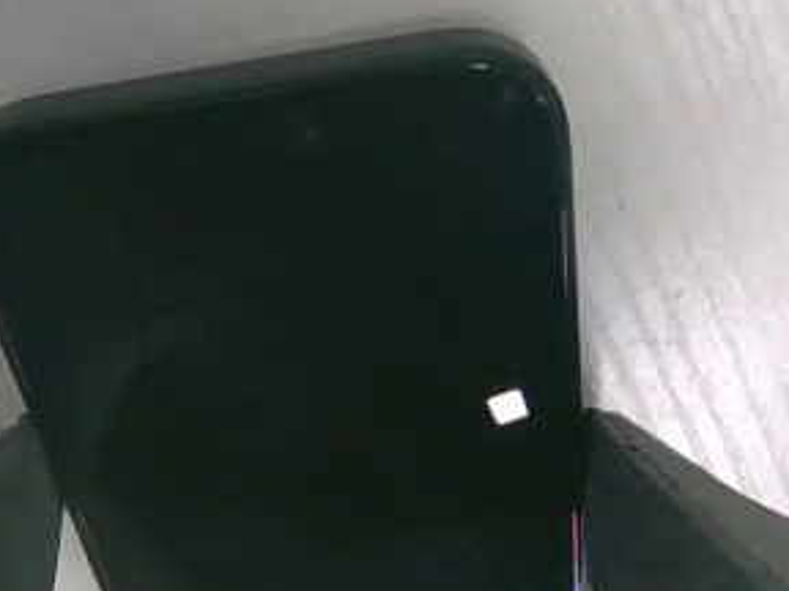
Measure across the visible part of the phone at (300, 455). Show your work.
Actual size ≈ 7.0 cm
Opposite edges: (61, 489), (582, 415)
Apparent size = √((582 - 61)² + (489 - 415)²) = 526 px
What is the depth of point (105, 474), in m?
0.142
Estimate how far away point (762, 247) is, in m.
0.135
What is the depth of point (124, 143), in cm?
11.8
